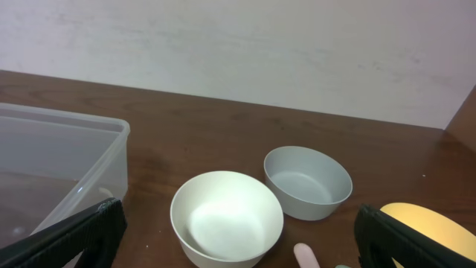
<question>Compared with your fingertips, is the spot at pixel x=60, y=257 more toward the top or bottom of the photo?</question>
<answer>bottom</answer>
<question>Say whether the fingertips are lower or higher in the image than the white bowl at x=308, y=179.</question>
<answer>lower</answer>
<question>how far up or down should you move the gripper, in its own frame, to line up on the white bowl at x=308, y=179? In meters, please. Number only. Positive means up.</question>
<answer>-0.155</answer>
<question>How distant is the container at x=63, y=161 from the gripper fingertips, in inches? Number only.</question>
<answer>11.8</answer>
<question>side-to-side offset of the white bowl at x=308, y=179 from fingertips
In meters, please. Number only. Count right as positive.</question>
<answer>0.113</answer>
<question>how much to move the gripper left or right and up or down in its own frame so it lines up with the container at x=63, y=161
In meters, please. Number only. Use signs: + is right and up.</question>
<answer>(-0.219, -0.086)</answer>
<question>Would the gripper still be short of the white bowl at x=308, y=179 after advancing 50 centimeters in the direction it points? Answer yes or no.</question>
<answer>no</answer>
